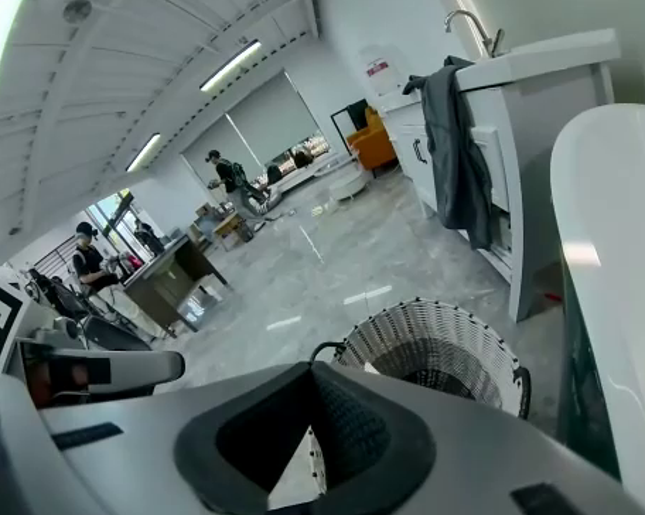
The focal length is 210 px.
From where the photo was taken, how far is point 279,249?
239.5 cm

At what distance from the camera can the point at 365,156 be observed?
2.465m

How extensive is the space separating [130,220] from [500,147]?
6.555m

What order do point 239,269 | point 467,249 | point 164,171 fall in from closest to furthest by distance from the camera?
point 467,249 < point 239,269 < point 164,171

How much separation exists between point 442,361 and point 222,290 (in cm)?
234.7

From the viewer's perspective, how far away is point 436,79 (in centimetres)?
42.6

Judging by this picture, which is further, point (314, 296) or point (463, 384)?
point (314, 296)

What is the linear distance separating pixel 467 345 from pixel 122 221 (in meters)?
6.607

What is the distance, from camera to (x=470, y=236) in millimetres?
661

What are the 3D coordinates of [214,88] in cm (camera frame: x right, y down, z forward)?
(-211.7, -339.8, 333.4)

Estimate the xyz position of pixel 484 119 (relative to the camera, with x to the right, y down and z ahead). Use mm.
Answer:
(368, -311, 372)

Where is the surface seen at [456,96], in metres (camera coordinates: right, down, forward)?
(0.321, -0.382, 0.397)

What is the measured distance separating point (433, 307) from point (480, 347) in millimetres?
132

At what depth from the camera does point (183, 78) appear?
7.833ft

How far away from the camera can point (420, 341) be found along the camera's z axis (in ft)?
1.730

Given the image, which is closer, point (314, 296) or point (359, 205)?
point (314, 296)

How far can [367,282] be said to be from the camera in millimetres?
1219

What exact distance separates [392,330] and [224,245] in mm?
4009

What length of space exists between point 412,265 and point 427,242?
0.653 ft

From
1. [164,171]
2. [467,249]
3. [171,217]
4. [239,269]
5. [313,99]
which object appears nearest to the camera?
[467,249]

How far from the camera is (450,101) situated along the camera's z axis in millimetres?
406

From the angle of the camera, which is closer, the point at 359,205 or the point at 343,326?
the point at 343,326

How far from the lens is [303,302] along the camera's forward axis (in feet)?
4.561
